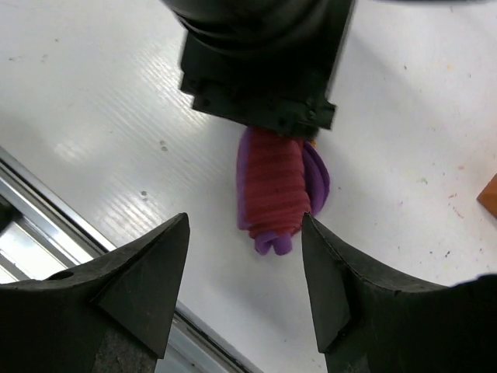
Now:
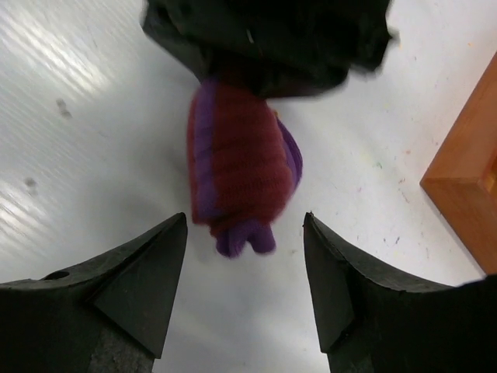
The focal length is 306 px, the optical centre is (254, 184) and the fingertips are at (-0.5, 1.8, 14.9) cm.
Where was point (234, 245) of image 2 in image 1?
[260, 248]
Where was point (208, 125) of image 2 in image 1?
[245, 164]
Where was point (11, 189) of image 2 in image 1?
[132, 196]
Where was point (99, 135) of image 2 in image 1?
[184, 162]
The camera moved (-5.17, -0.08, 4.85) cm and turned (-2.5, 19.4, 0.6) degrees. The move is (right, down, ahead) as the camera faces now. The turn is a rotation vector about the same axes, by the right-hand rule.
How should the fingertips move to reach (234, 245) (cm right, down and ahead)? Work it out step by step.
In image 1: (260, 248)
Lens distortion: small
Corrected for the turn = (260, 248) rotated by (2.5, -19.4, -0.6) degrees = (154, 238)
Shift in x = 154 - 234 = -80 px
Pixels from centre = 154 - 254 = -100 px
Depth = (focal length · move right - pixels from centre · move ahead) / shift = (306 · (-5.17) - (-100) · 4.85) / (-80) = (-1582.02 - (-485)) / (-80) = -1097.02 / (-80) = 13.7 cm
Right of the camera = (x - centre x) · depth / focal length = (234 - 254) · 13.7 / 306 = -0.9 cm
Down from the camera = (y - centre y) · depth / focal length = (245 - 184) · 13.7 / 306 = 2.7 cm
From the fingertips = (right, down, depth) - fingertips = (-0.9, 2.7, 13.7) - (-0.5, 1.8, 14.9) = (-0.4, 0.9, -1.2) cm
Between the fingers? yes
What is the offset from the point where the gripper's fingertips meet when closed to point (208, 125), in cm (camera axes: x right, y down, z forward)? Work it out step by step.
In image 1: (245, 164)
Lens distortion: small
Corrected for the turn = (245, 164) rotated by (2.5, -19.4, -0.6) degrees = (135, 149)
Shift in x = 135 - 208 = -73 px
Pixels from centre = 135 - 254 = -119 px
Depth = (focal length · move right - pixels from centre · move ahead) / shift = (306 · (-5.17) - (-119) · 4.85) / (-73) = (-1582.02 - (-577.15)) / (-73) = -1004.87 / (-73) = 13.8 cm
Right of the camera = (x - centre x) · depth / focal length = (208 - 254) · 13.8 / 306 = -2.1 cm
Down from the camera = (y - centre y) · depth / focal length = (125 - 184) · 13.8 / 306 = -2.7 cm
From the fingertips = (right, down, depth) - fingertips = (-2.1, -2.7, 13.8) - (-0.5, 1.8, 14.9) = (-1.6, -4.5, -1.1) cm
Between the fingers? no
